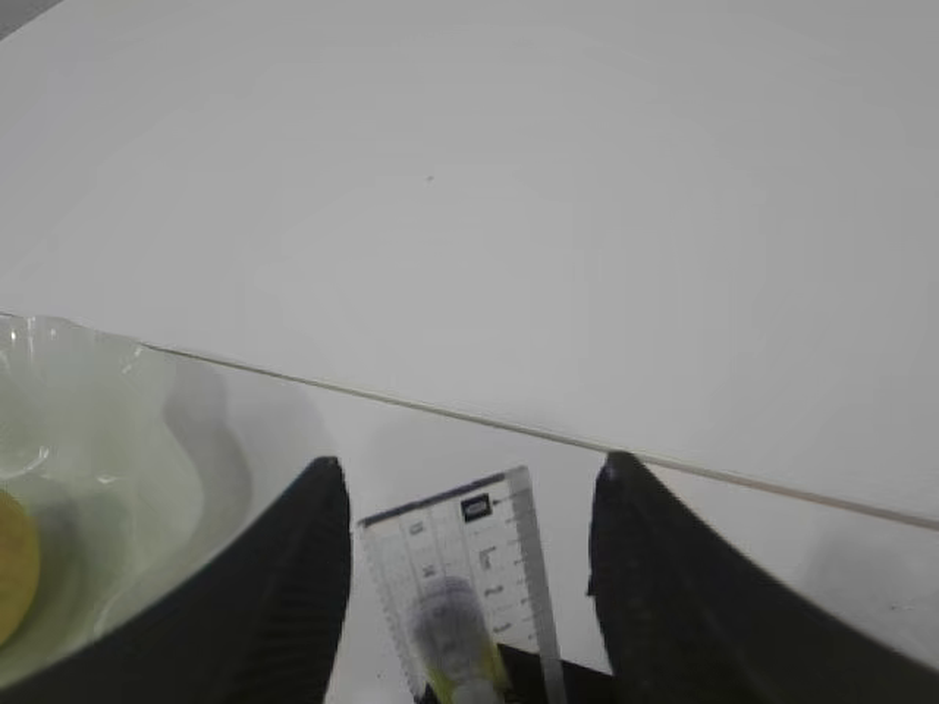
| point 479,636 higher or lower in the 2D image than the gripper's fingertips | lower |
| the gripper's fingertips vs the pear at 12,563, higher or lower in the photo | higher |
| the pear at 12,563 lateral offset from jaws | left 17 cm |
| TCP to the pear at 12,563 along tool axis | 11 cm |
